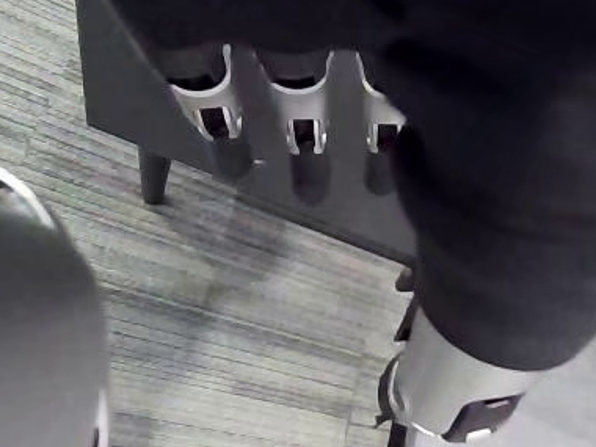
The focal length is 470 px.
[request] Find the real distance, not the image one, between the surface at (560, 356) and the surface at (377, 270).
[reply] About 69.1cm
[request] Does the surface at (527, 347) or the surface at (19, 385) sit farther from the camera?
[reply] The surface at (19, 385)
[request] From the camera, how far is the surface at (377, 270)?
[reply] About 76.7cm
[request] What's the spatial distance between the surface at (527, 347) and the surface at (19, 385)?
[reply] About 10.3cm
